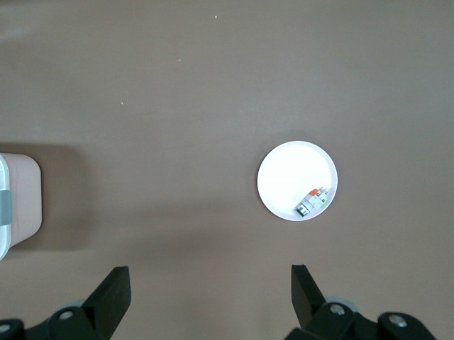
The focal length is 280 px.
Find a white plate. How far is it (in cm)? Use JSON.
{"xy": [296, 168], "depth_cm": 64.0}
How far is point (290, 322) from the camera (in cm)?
66.8
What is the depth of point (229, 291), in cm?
66.4
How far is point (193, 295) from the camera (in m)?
0.665
